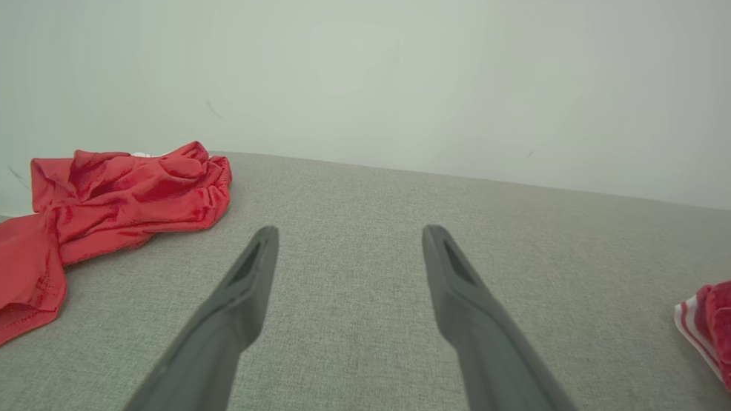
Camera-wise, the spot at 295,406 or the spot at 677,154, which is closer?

the spot at 295,406

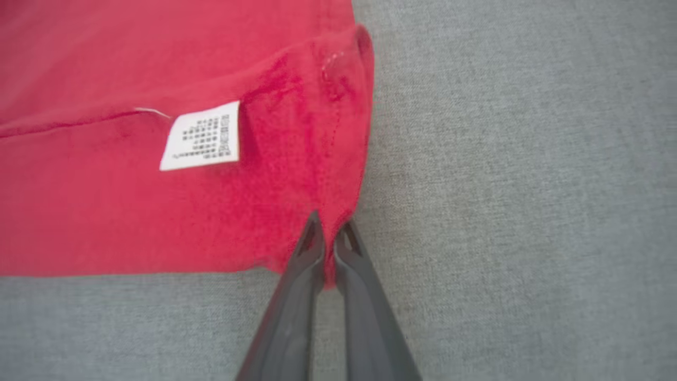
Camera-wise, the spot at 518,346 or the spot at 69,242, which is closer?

the spot at 518,346

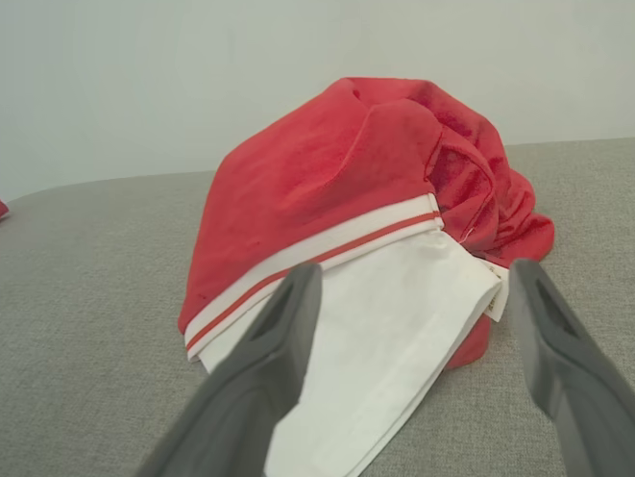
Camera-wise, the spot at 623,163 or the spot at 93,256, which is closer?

the spot at 623,163

